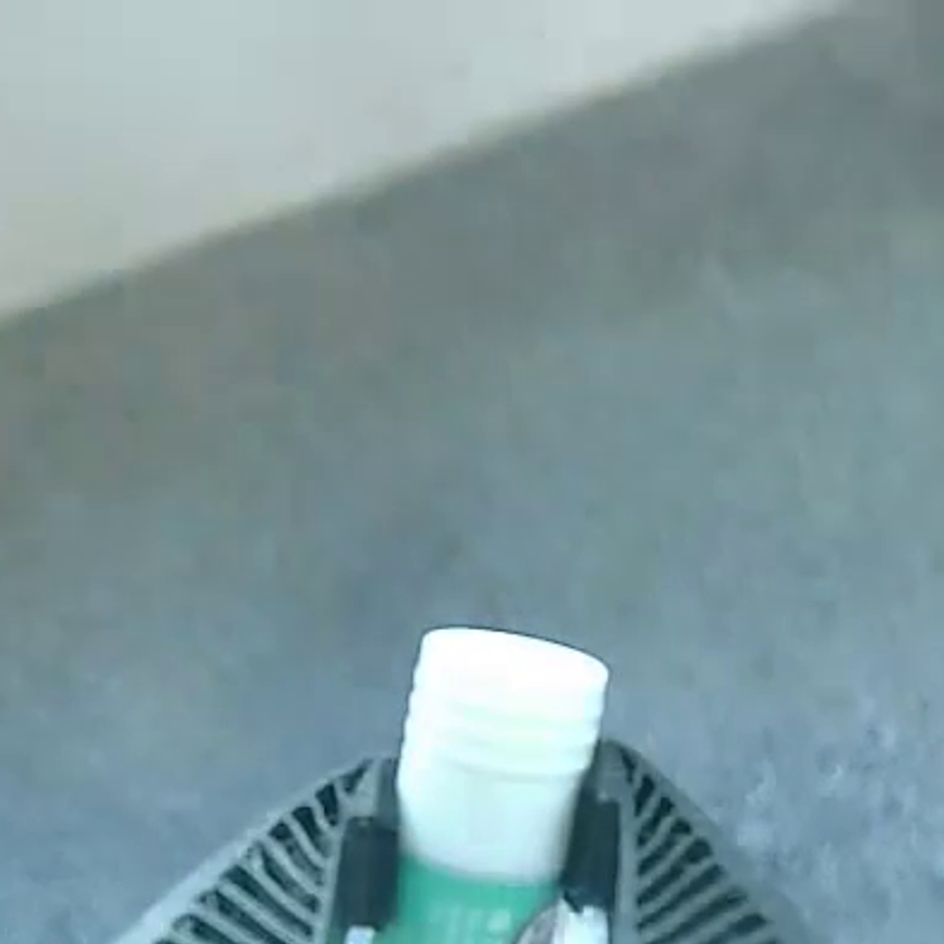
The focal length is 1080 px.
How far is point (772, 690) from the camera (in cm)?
35.6
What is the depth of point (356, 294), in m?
0.49
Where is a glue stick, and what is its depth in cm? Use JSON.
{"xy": [503, 719], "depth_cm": 12.0}
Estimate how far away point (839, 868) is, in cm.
33.0
